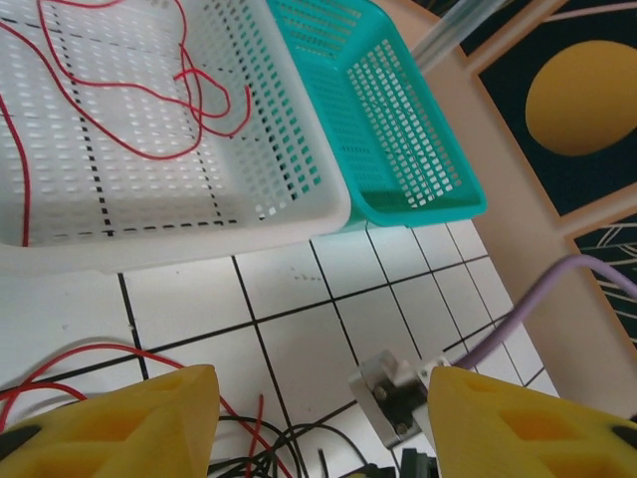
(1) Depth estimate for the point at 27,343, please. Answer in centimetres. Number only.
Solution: 24.4
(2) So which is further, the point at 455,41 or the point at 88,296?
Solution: point at 455,41
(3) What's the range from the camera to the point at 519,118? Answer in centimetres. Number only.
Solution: 70.2
